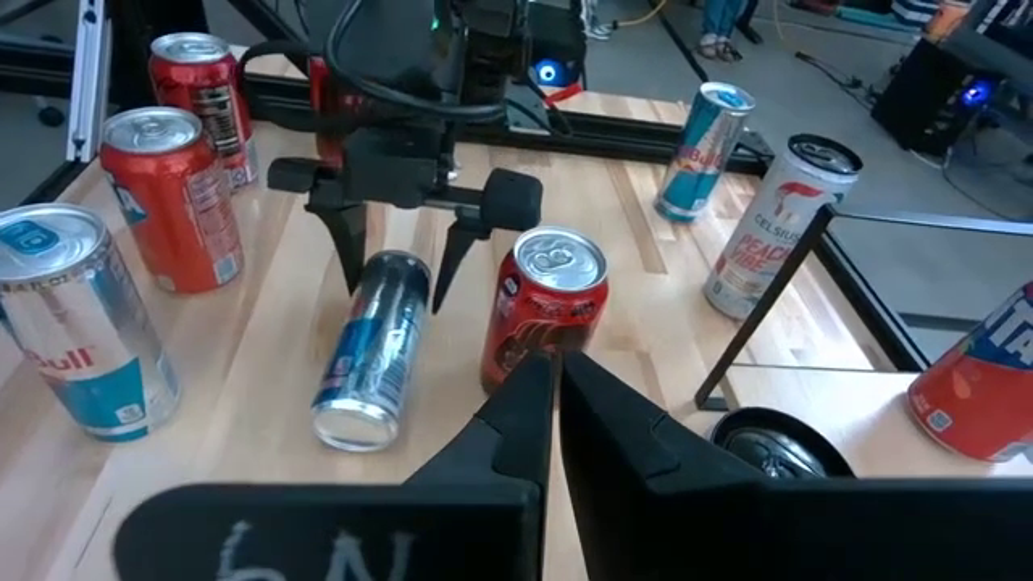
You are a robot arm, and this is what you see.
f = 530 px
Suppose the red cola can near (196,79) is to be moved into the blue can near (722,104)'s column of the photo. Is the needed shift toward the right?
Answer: yes
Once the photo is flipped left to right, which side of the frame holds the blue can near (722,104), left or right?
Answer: left
